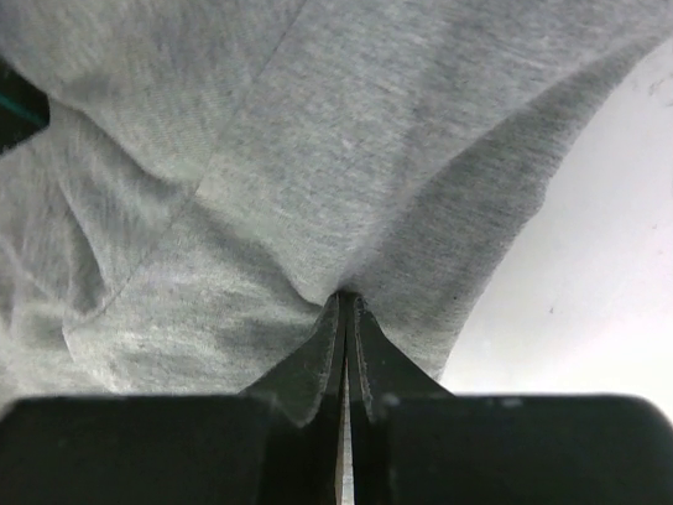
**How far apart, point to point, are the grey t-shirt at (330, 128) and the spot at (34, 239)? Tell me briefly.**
Around 0.099 metres.

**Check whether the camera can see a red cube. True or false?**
false

